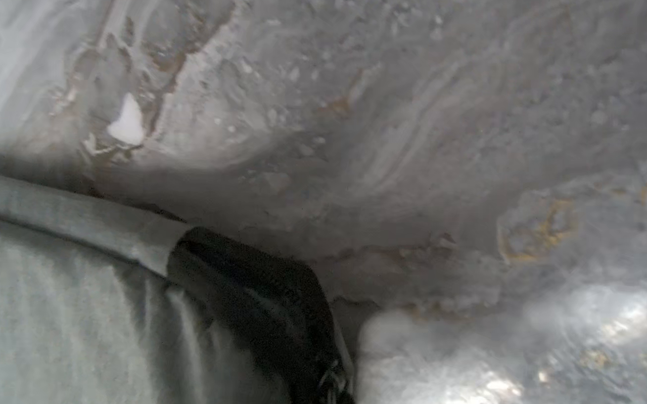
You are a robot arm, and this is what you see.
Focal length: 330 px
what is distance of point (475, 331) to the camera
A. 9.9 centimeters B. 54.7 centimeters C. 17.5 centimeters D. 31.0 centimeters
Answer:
A. 9.9 centimeters
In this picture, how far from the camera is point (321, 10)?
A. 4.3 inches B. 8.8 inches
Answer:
A. 4.3 inches
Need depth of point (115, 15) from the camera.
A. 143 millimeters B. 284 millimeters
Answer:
A. 143 millimeters
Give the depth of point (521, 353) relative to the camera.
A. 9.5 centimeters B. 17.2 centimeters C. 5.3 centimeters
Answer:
A. 9.5 centimeters
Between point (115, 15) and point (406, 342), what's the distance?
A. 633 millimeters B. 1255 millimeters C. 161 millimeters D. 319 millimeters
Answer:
C. 161 millimeters
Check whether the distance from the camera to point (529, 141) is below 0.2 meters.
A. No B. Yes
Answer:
B. Yes
